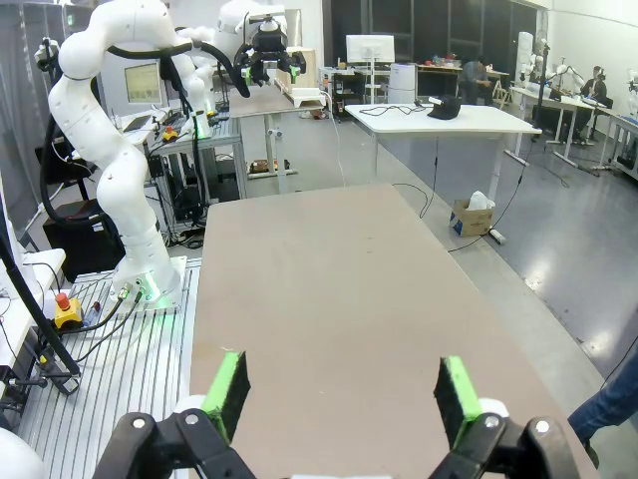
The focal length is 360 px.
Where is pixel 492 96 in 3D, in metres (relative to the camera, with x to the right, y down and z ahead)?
(2.962, -2.683, 5.173)

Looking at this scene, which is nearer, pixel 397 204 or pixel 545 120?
pixel 397 204

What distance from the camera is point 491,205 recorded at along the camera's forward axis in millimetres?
2294

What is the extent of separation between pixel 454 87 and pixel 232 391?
21.784 ft

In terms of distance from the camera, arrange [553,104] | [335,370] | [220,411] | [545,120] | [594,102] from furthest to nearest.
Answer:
[545,120]
[594,102]
[553,104]
[335,370]
[220,411]

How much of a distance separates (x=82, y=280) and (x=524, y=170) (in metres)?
4.01

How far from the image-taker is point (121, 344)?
31.47 inches

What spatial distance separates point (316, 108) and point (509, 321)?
1.70m

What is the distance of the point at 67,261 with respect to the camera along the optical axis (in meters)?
2.00

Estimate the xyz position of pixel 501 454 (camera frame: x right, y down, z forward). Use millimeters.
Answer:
(55, 59, 85)

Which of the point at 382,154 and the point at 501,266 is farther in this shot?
the point at 382,154

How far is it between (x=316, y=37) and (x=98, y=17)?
555.3cm

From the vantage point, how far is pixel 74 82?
594 millimetres

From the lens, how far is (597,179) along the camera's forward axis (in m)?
3.33

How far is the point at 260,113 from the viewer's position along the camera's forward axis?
6.646 ft

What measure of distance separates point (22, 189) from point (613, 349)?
204.83 inches

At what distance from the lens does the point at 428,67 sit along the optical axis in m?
5.29

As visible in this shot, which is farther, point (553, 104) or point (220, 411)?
point (553, 104)

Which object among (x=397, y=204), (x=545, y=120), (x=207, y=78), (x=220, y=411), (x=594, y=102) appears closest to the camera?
(x=220, y=411)

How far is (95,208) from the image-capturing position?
76.45 inches

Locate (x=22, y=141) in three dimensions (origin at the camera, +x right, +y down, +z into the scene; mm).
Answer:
(-3222, -1237, 2821)

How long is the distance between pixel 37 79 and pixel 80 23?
1.54 m

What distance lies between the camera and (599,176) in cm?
340.8
